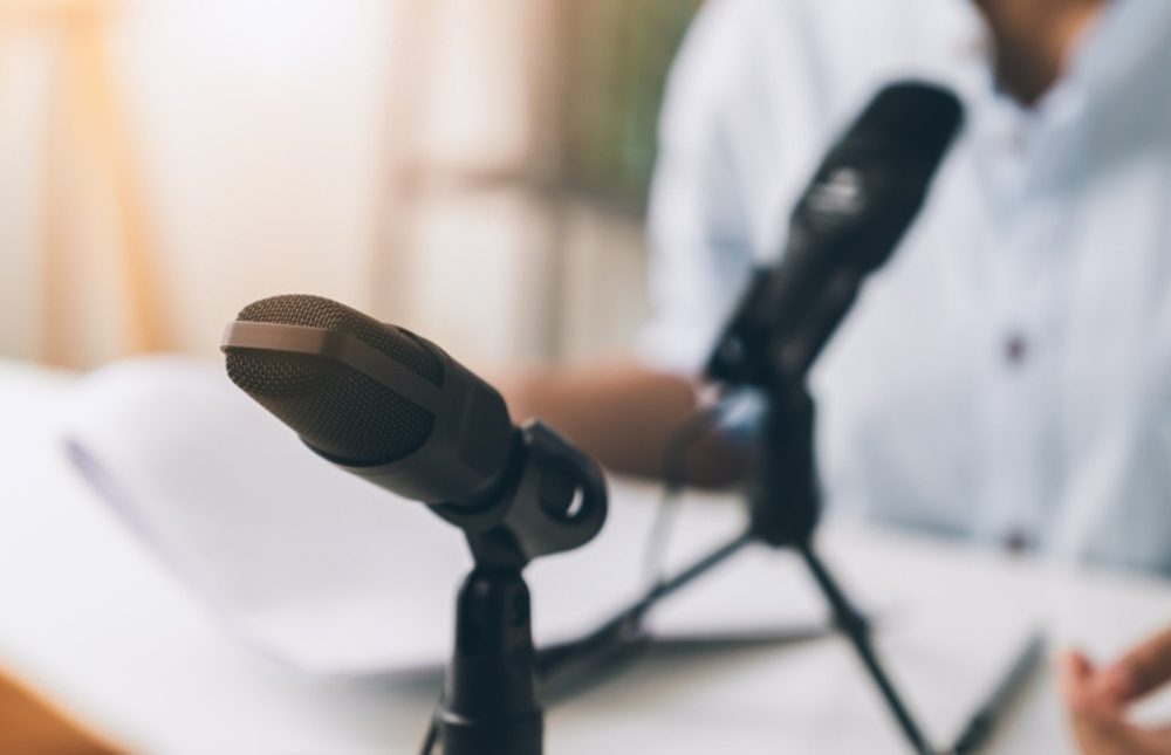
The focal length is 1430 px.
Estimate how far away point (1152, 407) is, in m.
0.895
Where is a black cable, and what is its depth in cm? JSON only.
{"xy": [676, 484], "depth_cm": 63.2}
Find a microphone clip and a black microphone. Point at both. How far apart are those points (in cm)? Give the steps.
Microphone clip: at (534, 503), depth ≈ 41.2 cm
Black microphone: at (416, 425), depth ≈ 37.9 cm
Gap in the image plane ≈ 3.8 cm
Depth gap = 41.2 - 37.9 = 3.3 cm
Total distance = √(gap in the image plane² + depth gap²) = √(3.8² + 3.3²) = 5.0 cm
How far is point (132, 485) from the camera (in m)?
0.581
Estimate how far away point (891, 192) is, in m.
0.512
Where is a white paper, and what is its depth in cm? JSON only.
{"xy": [363, 539], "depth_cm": 62.3}
